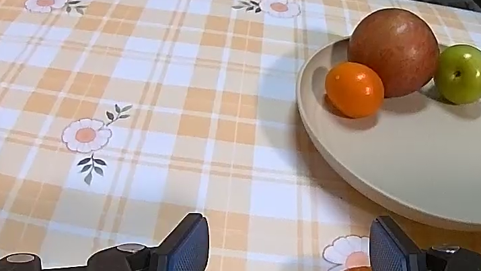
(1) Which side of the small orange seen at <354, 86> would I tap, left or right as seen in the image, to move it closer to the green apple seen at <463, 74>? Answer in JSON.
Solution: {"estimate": "left"}
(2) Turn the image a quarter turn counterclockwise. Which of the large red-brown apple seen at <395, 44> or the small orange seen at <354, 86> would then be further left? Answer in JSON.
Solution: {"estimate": "the large red-brown apple"}
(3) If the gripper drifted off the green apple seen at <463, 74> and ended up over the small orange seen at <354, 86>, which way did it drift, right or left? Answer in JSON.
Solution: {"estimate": "left"}
